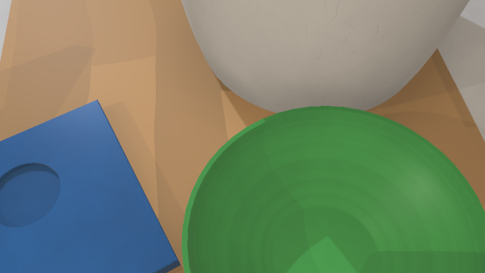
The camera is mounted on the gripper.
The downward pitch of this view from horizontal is 58 degrees.
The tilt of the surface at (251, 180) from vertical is 49 degrees.
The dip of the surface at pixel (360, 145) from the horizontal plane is 46 degrees.
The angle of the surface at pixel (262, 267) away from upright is 58 degrees.
